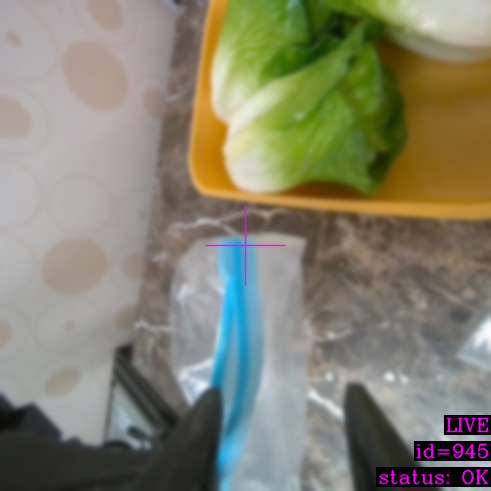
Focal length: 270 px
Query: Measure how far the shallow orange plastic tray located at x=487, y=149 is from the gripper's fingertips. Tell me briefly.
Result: 22.6 centimeters in a straight line.
